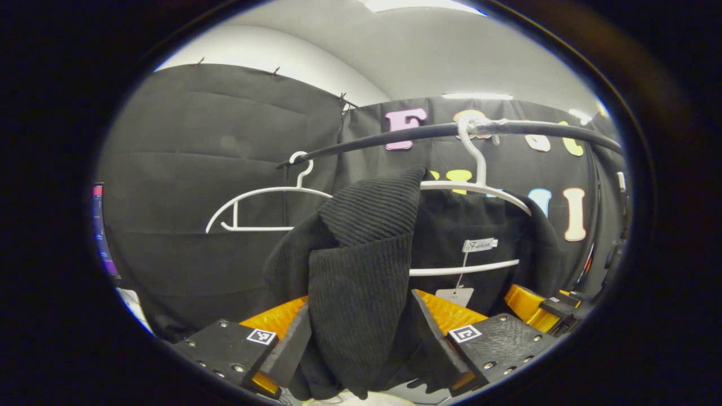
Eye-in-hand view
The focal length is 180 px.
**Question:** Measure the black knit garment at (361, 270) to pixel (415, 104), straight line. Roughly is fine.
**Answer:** Approximately 131 cm

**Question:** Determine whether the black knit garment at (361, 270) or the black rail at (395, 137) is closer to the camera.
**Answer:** The black knit garment

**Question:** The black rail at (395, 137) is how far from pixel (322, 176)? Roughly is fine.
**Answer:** Approximately 96 cm

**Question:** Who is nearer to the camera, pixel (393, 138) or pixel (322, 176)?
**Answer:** Pixel (393, 138)

